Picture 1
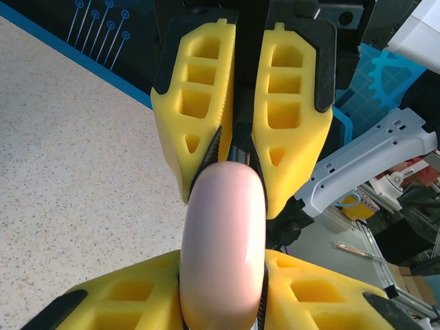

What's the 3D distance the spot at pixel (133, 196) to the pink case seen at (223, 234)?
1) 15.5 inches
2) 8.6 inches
1) 15.5 inches
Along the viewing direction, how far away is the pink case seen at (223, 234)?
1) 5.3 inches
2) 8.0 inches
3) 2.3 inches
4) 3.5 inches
3) 2.3 inches
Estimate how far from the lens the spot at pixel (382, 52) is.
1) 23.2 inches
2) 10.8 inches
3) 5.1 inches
1) 23.2 inches
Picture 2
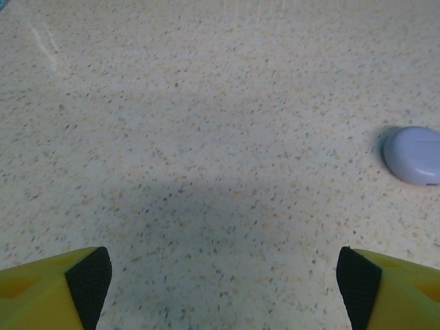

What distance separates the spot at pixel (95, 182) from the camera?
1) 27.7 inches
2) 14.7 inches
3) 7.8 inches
3) 7.8 inches
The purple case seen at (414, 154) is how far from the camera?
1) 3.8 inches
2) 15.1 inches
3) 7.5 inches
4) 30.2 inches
3) 7.5 inches
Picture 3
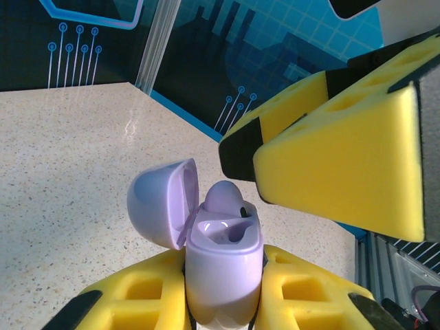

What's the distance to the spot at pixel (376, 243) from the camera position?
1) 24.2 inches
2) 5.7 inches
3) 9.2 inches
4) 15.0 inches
1) 24.2 inches
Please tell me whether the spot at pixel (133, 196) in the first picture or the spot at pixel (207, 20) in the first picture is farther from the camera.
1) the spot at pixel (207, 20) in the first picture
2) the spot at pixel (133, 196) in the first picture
2) the spot at pixel (133, 196) in the first picture
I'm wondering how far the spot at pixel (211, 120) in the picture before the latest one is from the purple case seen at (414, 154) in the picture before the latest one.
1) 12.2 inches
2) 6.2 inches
2) 6.2 inches
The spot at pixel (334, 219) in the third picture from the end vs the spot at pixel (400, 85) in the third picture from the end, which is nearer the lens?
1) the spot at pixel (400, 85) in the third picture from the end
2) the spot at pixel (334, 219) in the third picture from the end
1) the spot at pixel (400, 85) in the third picture from the end
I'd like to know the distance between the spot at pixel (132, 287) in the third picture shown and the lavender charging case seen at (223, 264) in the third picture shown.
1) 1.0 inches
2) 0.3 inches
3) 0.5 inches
1) 1.0 inches
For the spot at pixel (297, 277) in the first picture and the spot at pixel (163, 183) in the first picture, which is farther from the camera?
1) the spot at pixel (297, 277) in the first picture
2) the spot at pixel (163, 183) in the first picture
2) the spot at pixel (163, 183) in the first picture
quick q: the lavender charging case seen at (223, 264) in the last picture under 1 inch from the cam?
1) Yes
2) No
2) No
